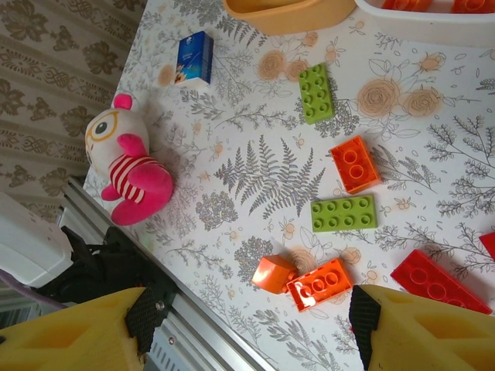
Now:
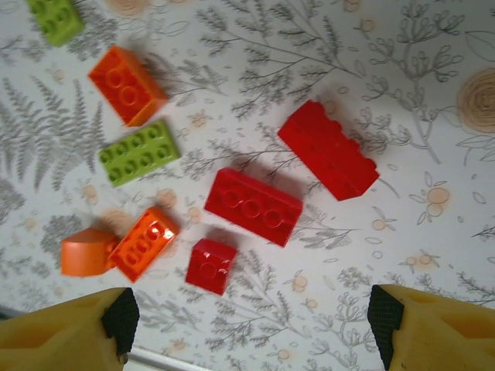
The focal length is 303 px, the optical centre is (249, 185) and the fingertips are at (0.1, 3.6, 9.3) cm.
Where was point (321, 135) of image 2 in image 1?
out of view
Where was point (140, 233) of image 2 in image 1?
[320, 274]
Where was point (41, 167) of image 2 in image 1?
[259, 199]
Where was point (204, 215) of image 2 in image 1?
[381, 280]
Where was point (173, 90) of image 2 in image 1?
[388, 176]
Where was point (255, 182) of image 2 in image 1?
[444, 270]
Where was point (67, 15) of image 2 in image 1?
[327, 108]
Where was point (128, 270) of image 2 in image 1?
[298, 300]
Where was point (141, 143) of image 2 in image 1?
[350, 207]
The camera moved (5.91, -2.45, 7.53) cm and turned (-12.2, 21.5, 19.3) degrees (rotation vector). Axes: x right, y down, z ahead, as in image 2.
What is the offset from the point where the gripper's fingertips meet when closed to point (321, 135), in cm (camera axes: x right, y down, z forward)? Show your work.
Same point in image 1: out of view, so can't triangulate
Depth: about 18.1 cm
Right of the camera = (x - centre x) * depth / focal length = (321 - 249) * 18.1 / 303 = 4.3 cm
Down from the camera = (y - centre y) * depth / focal length = (135 - 185) * 18.1 / 303 = -3.0 cm
From the fingertips = (right, down, depth) - fingertips = (4.3, -3.0, 18.1) - (0.1, 3.6, 9.3) = (4.2, -6.6, 8.8) cm
If I closed now, would that point be between the fingertips? no
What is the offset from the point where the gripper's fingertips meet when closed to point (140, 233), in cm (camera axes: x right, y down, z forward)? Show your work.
Same point in image 1: (320, 274)
Lens distortion: small
With the camera's turn undone = (320, 274) rotated by (12.2, -21.5, -19.3) degrees = (219, 198)
Parallax in x = 219 - 140 = 79 px
Pixels from centre = 219 - 249 = -30 px
Depth = (focal length * move right - pixels from centre * move ahead) / parallax = (303 * 5.91 - (-30) * 7.53) / 79 = (1790.73 - (-225.9)) / 79 = 2016.63 / 79 = 25.5 cm
Right of the camera = (x - centre x) * depth / focal length = (140 - 249) * 25.5 / 303 = -9.2 cm
Down from the camera = (y - centre y) * depth / focal length = (233 - 185) * 25.5 / 303 = 4.0 cm
From the fingertips = (right, down, depth) - fingertips = (-9.2, 4.0, 25.5) - (0.1, 3.6, 9.3) = (-9.3, 0.4, 16.2) cm
If I closed now, would that point be between the fingertips? no
